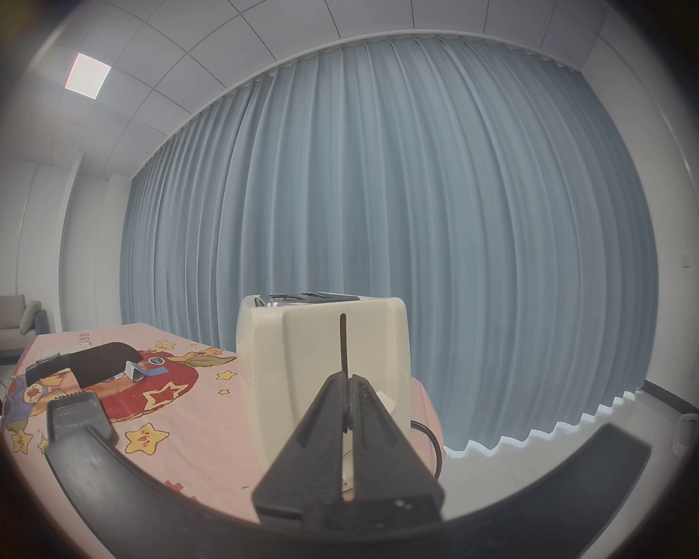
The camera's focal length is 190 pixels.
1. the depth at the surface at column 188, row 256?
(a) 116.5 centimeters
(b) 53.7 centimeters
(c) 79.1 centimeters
a
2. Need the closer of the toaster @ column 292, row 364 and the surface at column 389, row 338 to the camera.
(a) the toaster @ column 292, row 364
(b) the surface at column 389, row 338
a
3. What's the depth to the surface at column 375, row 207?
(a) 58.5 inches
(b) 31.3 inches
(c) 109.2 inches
b
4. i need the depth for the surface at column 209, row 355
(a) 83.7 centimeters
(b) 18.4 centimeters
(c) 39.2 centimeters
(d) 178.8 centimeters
c
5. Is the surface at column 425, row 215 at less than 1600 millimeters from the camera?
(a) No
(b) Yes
b
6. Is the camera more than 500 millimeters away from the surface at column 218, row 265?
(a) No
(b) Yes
b
